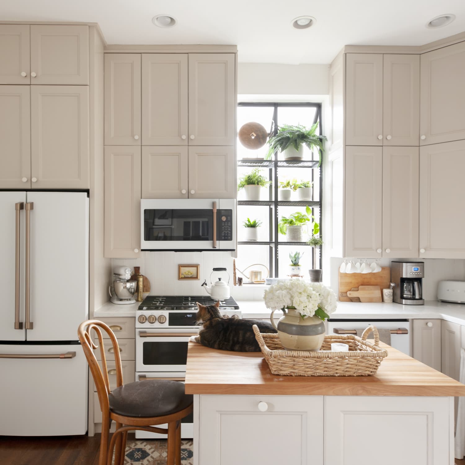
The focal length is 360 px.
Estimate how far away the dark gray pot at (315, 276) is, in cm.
325.4
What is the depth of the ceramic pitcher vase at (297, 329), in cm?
134.1
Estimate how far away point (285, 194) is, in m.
3.426
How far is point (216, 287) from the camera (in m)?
2.857
